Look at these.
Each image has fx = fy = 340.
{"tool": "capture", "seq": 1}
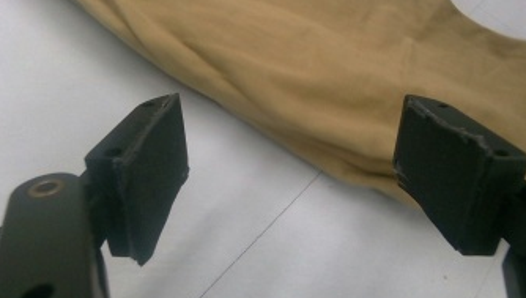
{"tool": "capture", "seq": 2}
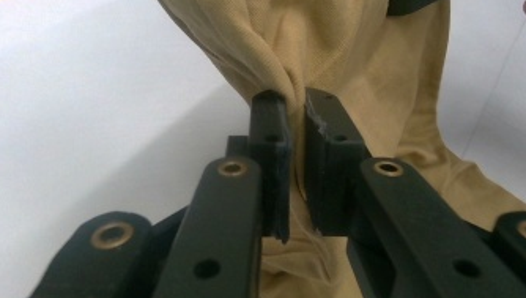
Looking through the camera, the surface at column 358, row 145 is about 8.1 cm away.
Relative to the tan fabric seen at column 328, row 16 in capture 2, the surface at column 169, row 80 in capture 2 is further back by 10.9 cm.
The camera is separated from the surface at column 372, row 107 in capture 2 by 15.9 cm.
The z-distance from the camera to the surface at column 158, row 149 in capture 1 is 9.1 cm.
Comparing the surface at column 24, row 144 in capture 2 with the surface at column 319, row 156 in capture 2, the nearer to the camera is the surface at column 319, row 156 in capture 2.
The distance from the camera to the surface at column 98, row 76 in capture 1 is 18.1 cm.
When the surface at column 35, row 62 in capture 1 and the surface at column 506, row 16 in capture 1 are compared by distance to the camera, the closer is the surface at column 35, row 62 in capture 1.
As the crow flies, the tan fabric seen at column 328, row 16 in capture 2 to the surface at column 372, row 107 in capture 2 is 6.3 cm.
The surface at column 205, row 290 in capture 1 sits 14.1 cm from the camera.
